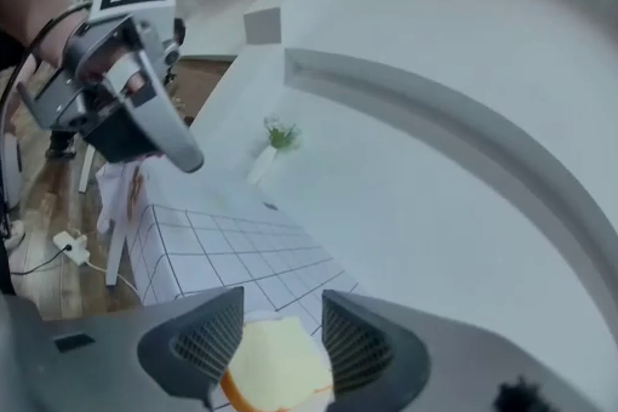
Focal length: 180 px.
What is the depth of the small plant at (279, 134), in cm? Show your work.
Real size ≈ 14.7 cm
Opposite edges: (267, 130), (295, 141)
Apparent size = sqrt((295 - 267)^2 + (141 - 130)^2) = 30 px
Distance from the camera = focal length * real size / apparent size = 180 * 14.7 / 30 = 88.2 cm
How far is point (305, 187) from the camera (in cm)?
81.7
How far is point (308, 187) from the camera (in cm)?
81.1
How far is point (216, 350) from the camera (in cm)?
7.6
